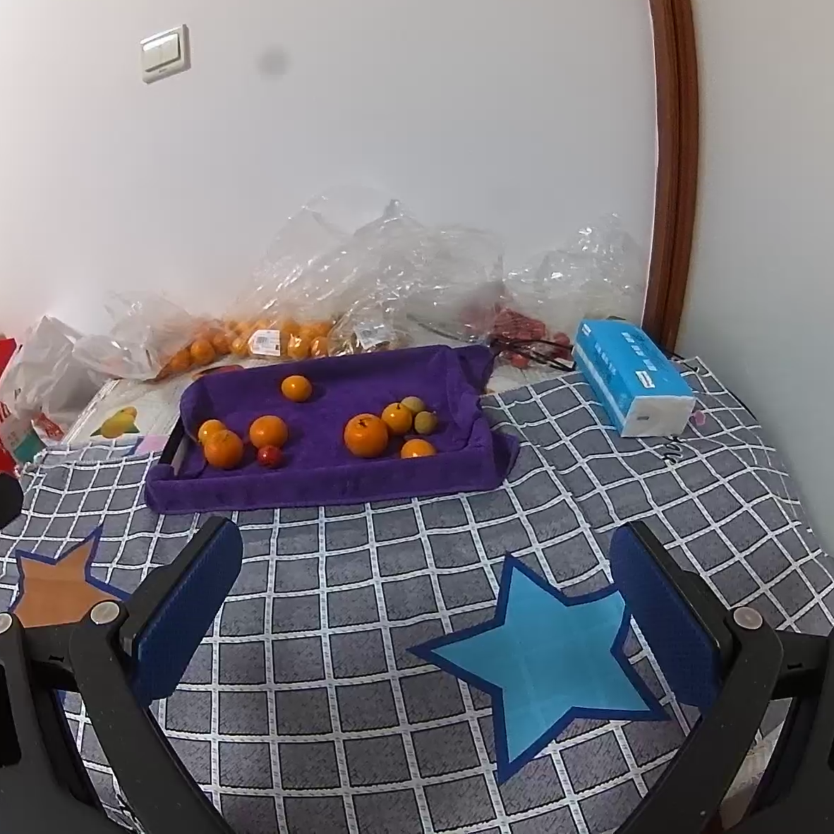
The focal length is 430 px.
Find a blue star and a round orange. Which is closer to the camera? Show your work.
Blue star: pixel (550, 660), depth ≈ 24.3 cm
Round orange: pixel (365, 434), depth ≈ 40.8 cm
Comparison: 24.3 < 40.8
Closer to the camera: blue star
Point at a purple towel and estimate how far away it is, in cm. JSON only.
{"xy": [318, 472], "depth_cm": 36.5}
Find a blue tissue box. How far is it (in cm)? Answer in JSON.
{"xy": [643, 392], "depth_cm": 39.1}
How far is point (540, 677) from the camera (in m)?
0.23
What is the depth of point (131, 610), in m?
0.06
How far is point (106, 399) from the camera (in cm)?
55.0
